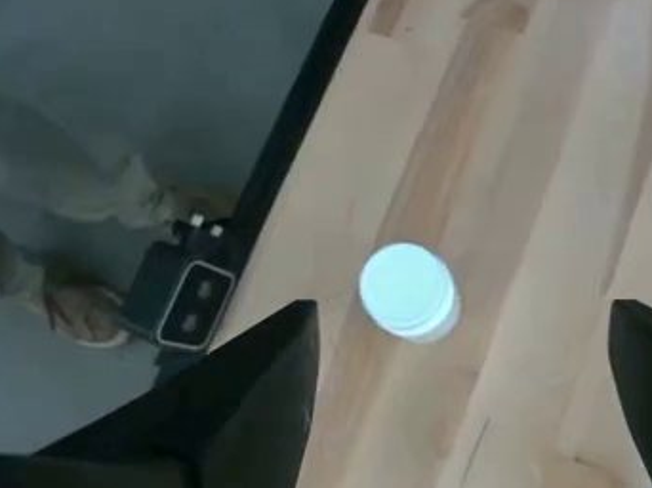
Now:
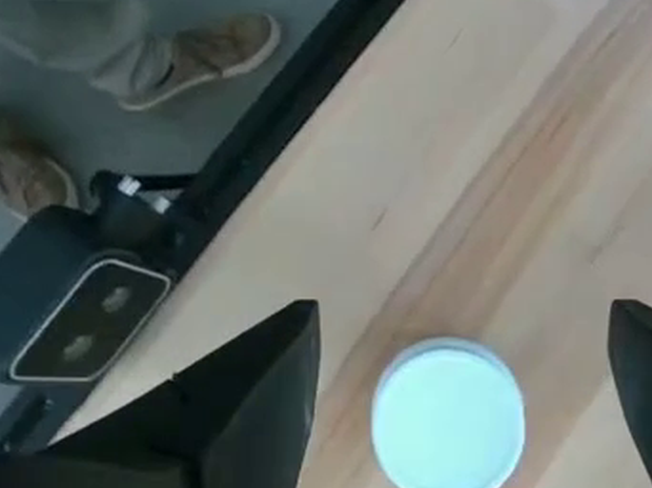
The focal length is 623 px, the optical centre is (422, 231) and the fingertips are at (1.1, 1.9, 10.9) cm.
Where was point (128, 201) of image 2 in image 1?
[197, 231]
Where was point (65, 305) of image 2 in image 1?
[178, 294]
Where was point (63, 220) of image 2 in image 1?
[165, 248]
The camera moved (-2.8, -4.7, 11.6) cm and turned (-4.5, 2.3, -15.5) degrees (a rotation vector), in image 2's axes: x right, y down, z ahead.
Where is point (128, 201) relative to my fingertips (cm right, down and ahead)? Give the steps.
Match in image 1: (197, 231)
Lens distortion: small
Without the rotation = (197, 231) rotated by (4.5, -2.3, 15.5) degrees = (182, 117)
Shift in y = 117 − 201 = -84 px
Pixels from centre = 117 − 231 = -114 px
Depth = (focal length × move down − pixels from centre × move ahead) / shift = (623 × (-4.7) − (-114) × 11.6) / (-84) = (-2928.1 − (-1322.4)) / (-84) = -1605.7 / (-84) = 19.1 cm
Right of the camera = (x − centre x) × depth / focal length = (128 − 422) × 19.1 / 623 = -9.0 cm
Down from the camera = (y − centre y) × depth / focal length = (201 − 231) × 19.1 / 623 = -0.9 cm
From the fingertips = (right, down, depth) − fingertips = (-9.0, -0.9, 19.1) − (1.1, 1.9, 10.9) = (-10.1, -2.8, 8.2) cm
Would closing now pinch that exact spot? no
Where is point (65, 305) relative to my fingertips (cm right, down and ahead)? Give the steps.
Match in image 1: (178, 294)
Lens distortion: small
Without the rotation = (178, 294) rotated by (4.5, -2.3, 15.5) degrees = (148, 174)
Shift in y = 174 − 305 = -131 px
Pixels from centre = 174 − 231 = -57 px
Depth = (focal length × move down − pixels from centre × move ahead) / shift = (623 × (-4.7) − (-57) × 11.6) / (-131) = (-2928.1 − (-661.2)) / (-131) = -2266.9 / (-131) = 17.3 cm
Right of the camera = (x − centre x) × depth / focal length = (65 − 422) × 17.3 / 623 = -9.9 cm
Down from the camera = (y − centre y) × depth / focal length = (305 − 231) × 17.3 / 623 = 2.1 cm
From the fingertips = (right, down, depth) − fingertips = (-9.9, 2.1, 17.3) − (1.1, 1.9, 10.9) = (-11.0, 0.2, 6.4) cm
Would closing now pinch that exact spot? no
